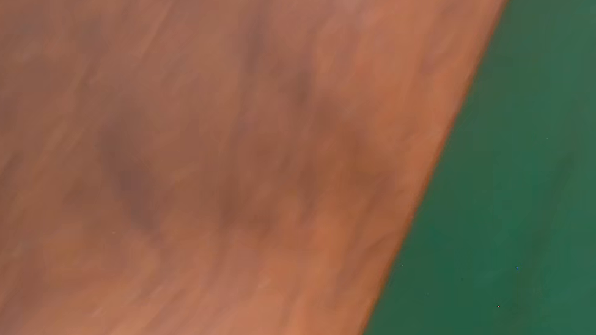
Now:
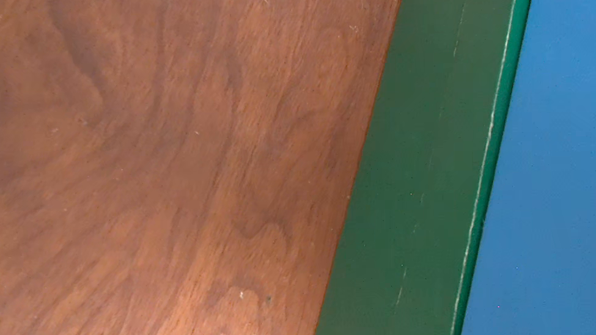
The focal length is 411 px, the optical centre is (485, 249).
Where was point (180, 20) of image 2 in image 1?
[256, 146]
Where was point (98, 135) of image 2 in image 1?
[149, 309]
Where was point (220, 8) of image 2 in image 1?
[301, 125]
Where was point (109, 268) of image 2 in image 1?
out of view
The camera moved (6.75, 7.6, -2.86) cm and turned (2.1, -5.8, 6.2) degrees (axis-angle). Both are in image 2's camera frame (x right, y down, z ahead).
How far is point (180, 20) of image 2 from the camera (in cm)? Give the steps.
Same point in image 1: (256, 146)
Lens distortion: small, but non-square pixels can throw off triangulation
Estimated depth: about 18.5 cm
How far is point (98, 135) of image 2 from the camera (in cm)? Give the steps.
Same point in image 1: (149, 309)
Lens distortion: small
Without the rotation = (149, 309) rotated by (-2.1, 5.8, -6.2) degrees = (220, 351)
Disparity in y = 351 - 135 = 216 px
Pixels from centre = 351 - 249 = 102 px
Depth = (focal length * move down - pixels from centre * move ahead) / disparity = (411 * 7.6 - 102 * (-2.86)) / 216 = (3123.6 - (-291.72)) / 216 = 3415.32 / 216 = 15.8 cm
